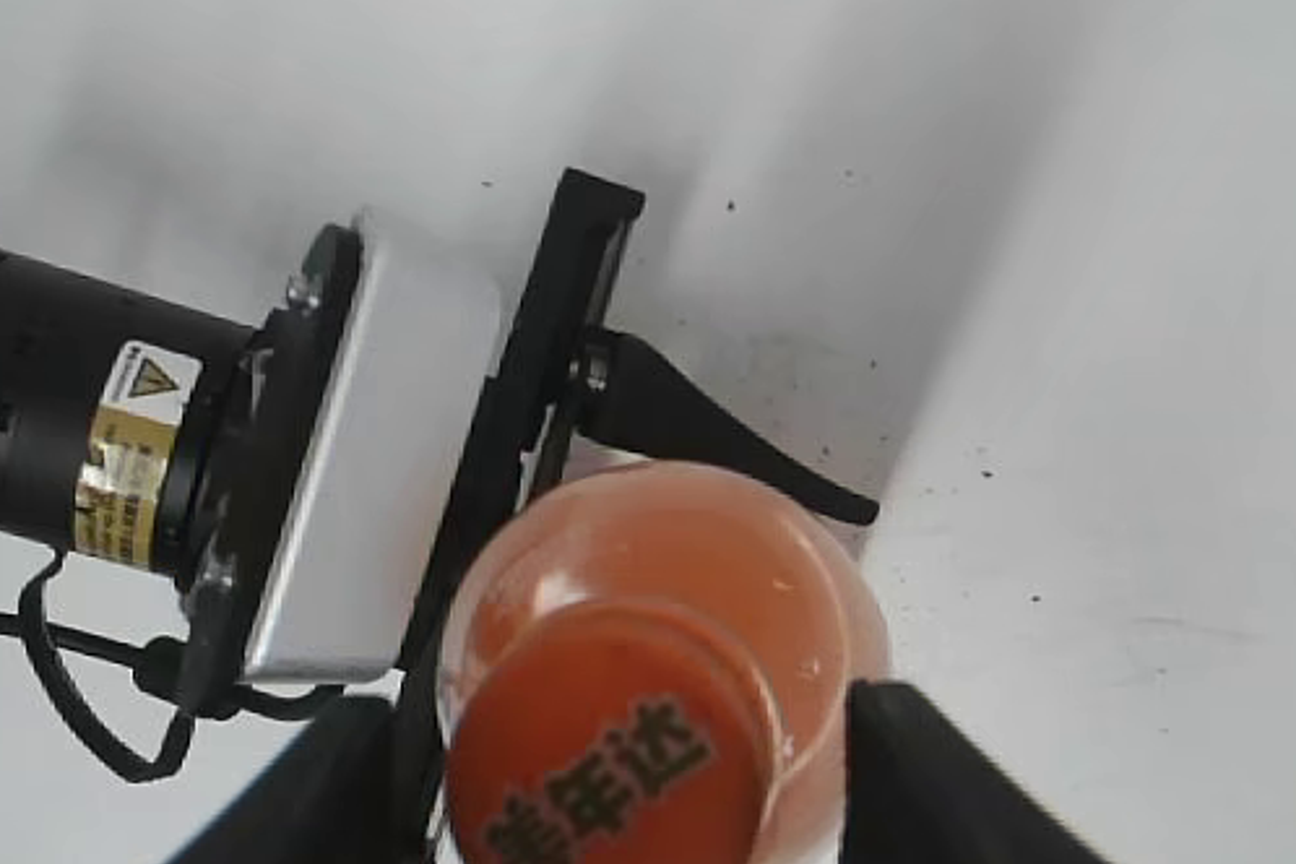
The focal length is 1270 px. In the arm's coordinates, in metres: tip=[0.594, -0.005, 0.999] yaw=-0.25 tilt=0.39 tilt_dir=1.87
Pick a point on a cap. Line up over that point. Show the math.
Cap: pixel (607, 776)
Spot straight below the gripper: (620, 783)
Gap right in the picture ≈ 0.001 m
Gap up in the picture ≈ 0.004 m
Picture right, in the arm's axes = (cos(yaw), sin(yaw)) = (cos(-0.25), sin(-0.25)) = (0.969, -0.247)
Picture up, in the arm's axes = (-sin(yaw), cos(yaw)) = (0.247, 0.969)
Move = gap right × picture right + gap up × picture up = 0.001 × (0.969, -0.247) + 0.004 × (0.247, 0.969) = (0.002, 0.004) m
Target = tip + move = (0.594, -0.005) + (0.002, 0.004) = (0.596, -0.001) m
Length of the move = √(0.002² + 0.004²) = 0.004 m
Lined up already (within 0.02 m)? 0.004 < 0.02, so yes
